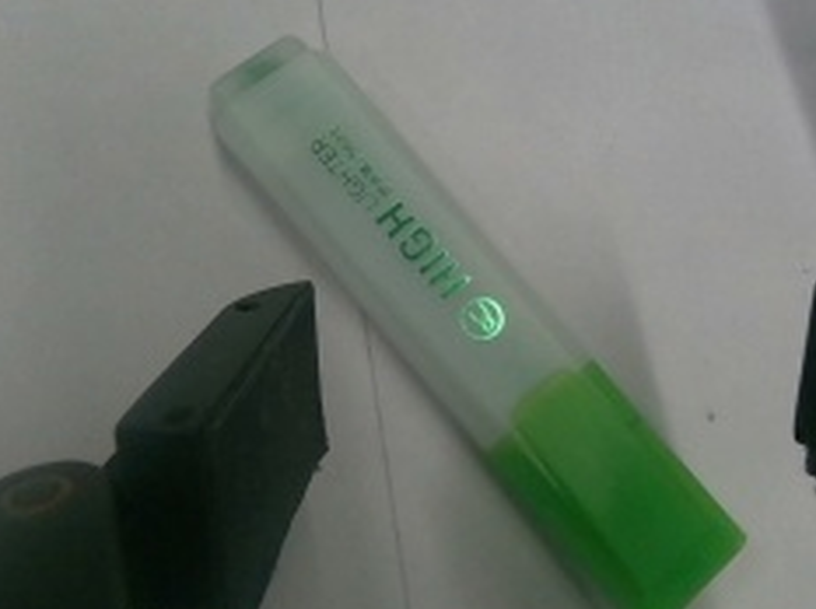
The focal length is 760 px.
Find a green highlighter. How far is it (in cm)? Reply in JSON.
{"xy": [635, 526], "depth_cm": 12.1}
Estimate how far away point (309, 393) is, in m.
0.095
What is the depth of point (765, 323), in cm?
14.9
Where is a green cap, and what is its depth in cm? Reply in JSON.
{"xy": [593, 474], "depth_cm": 12.2}
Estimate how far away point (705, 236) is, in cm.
15.2
